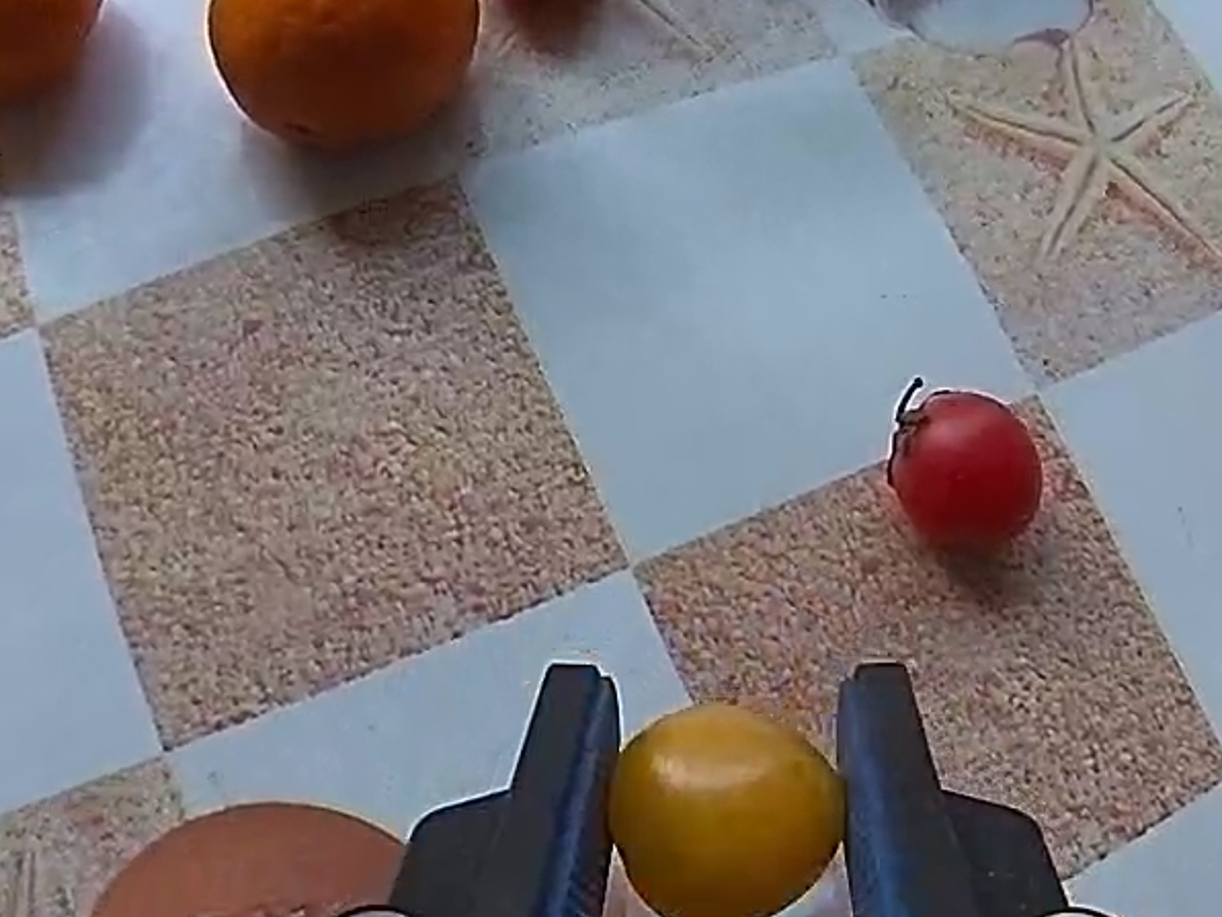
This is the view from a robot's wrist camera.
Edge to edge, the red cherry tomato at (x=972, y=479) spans 2.1 cm.
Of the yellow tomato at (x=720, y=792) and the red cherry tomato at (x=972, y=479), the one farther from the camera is the red cherry tomato.
